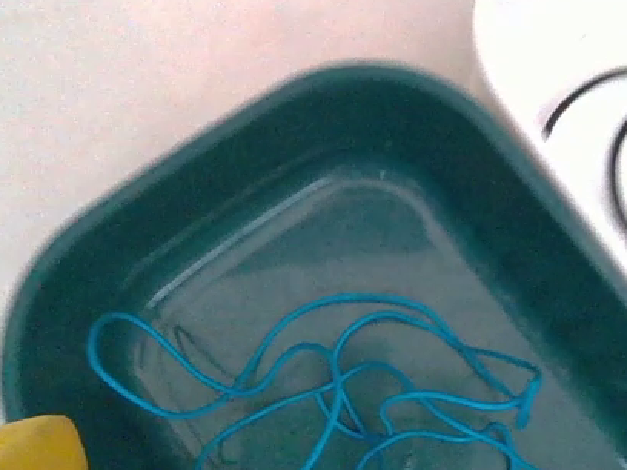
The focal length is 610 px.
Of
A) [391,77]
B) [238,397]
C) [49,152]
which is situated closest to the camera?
[391,77]

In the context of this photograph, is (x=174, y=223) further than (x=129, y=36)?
No

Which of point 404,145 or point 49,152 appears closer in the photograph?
point 404,145

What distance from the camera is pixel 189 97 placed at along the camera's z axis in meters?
0.26

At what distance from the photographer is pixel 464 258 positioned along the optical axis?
0.759 feet

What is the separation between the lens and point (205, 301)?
0.23 meters

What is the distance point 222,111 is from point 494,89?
0.12 meters

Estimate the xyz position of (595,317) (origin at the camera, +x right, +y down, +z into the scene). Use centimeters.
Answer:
(8.9, 2.6, 18.4)

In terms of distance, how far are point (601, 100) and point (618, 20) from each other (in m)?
0.04

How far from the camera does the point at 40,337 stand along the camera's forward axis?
180mm

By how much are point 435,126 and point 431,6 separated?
9.0cm

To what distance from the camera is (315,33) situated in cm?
25.9

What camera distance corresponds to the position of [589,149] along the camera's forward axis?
0.24 m

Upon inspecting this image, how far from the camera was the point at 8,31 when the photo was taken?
0.874 feet

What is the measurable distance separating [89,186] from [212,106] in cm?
5.8

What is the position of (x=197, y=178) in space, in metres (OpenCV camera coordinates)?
(-0.036, -0.017, 0.191)

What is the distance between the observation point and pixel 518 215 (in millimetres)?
190
